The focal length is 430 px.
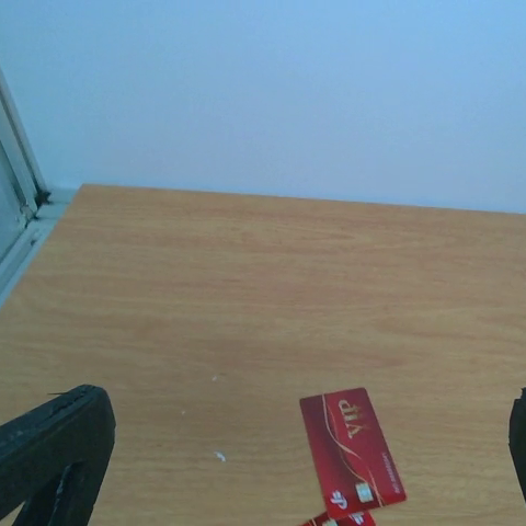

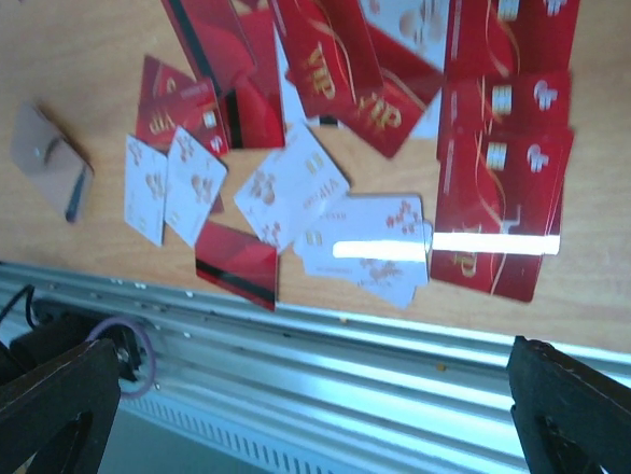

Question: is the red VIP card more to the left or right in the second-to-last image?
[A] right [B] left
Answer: [A]

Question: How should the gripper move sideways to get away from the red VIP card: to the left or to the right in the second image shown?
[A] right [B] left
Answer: [B]

